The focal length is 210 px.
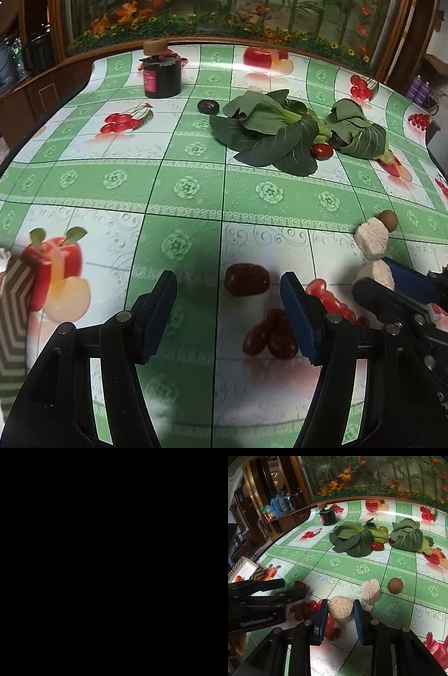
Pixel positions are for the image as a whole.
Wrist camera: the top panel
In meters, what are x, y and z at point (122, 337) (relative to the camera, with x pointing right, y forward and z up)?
(-0.037, 0.063, -0.041)

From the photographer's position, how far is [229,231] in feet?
0.50

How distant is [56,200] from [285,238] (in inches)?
8.03

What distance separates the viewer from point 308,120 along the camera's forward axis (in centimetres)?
18.8

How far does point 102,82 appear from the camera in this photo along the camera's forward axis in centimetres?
29.9

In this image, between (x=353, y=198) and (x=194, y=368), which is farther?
(x=353, y=198)

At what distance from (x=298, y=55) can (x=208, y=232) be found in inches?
14.04

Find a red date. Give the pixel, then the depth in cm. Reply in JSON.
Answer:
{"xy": [247, 279], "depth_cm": 11.6}

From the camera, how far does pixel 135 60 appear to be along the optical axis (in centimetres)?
29.1

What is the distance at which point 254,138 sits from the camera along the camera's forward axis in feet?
0.64

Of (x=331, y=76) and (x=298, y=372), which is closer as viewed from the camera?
(x=298, y=372)

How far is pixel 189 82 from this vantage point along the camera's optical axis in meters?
0.30

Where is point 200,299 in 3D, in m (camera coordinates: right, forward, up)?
(-0.014, 0.125, -0.046)

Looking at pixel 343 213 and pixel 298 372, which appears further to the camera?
pixel 343 213

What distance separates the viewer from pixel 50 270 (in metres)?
0.12

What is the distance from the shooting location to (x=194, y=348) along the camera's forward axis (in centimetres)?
10.8

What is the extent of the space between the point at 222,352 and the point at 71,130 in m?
0.31

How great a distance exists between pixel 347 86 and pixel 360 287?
39.0cm
